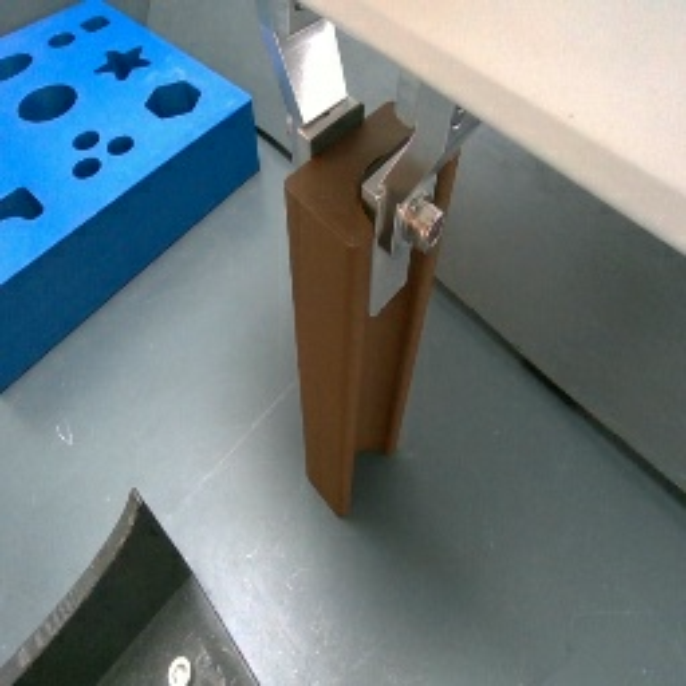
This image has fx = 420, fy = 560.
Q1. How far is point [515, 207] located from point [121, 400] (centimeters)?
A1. 26.4

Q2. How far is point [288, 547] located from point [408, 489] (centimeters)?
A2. 7.0

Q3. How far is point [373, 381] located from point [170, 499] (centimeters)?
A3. 12.5

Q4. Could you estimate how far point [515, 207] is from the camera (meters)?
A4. 0.266

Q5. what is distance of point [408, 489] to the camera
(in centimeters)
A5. 23.2

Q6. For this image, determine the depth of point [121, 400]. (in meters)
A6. 0.258

